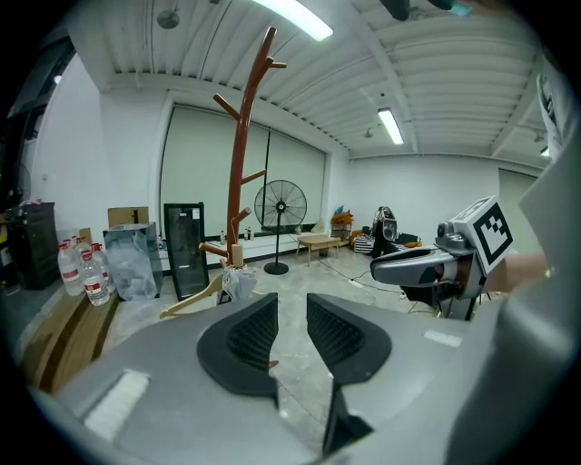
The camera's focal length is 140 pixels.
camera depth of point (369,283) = 1.84 m
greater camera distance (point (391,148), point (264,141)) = point (391,148)
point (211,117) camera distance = 1.61 m
